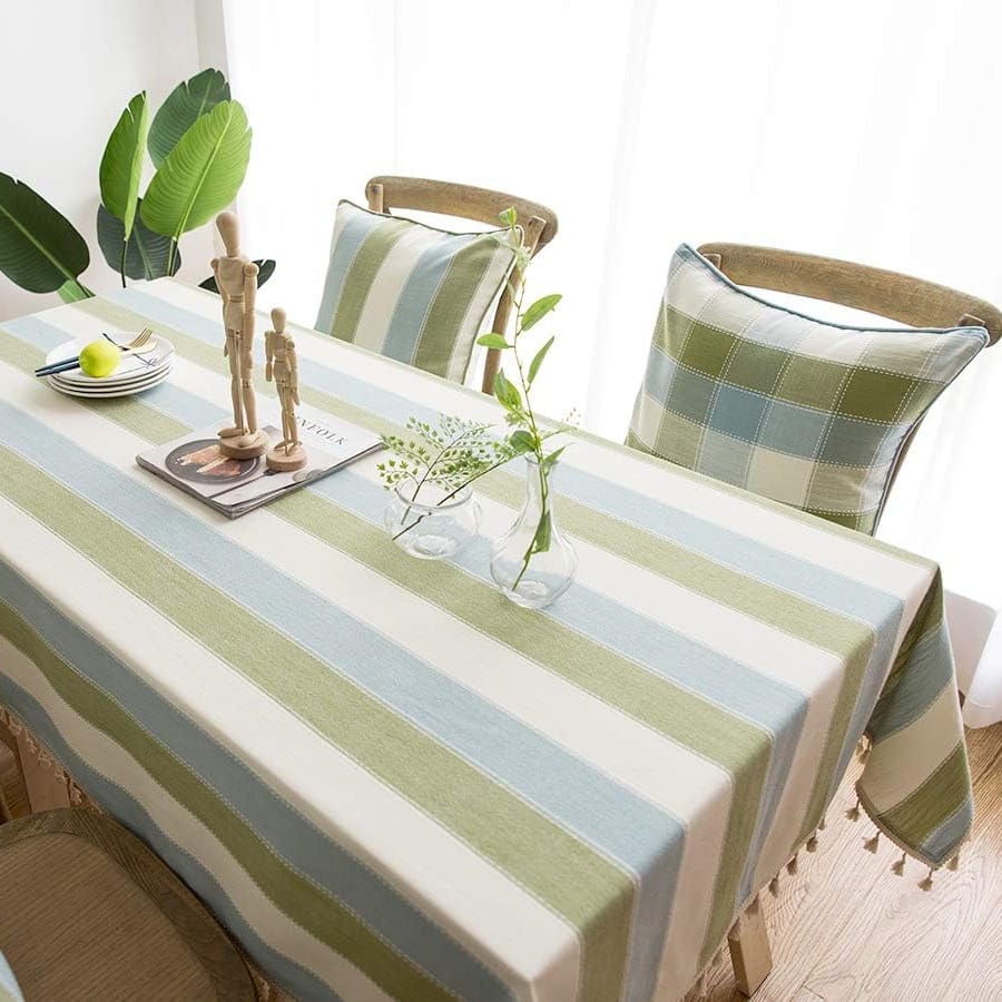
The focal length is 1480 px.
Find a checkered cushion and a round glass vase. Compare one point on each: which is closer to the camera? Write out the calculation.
Checkered cushion: pixel (787, 394), depth ≈ 209.5 cm
Round glass vase: pixel (534, 547), depth ≈ 164.3 cm
Compare the depths: 164.3 < 209.5
Closer to the camera: round glass vase
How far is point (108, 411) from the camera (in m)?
2.100
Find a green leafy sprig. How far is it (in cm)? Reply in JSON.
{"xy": [523, 387], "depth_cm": 162.1}
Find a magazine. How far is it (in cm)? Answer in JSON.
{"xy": [254, 472], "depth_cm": 192.9}
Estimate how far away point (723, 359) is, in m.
2.153
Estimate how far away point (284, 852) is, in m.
1.517
